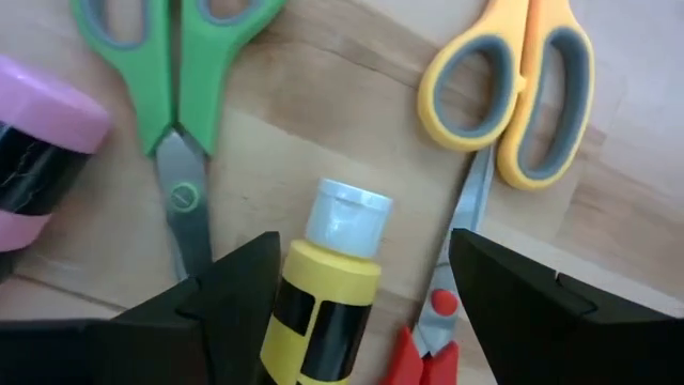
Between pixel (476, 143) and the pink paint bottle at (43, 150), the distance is 6 inches.
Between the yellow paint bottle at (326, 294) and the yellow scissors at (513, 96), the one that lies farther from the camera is the yellow scissors.
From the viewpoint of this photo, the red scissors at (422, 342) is 6 inches away.
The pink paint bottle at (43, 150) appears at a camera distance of 4 inches.
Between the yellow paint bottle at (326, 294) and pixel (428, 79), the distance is 3 inches.
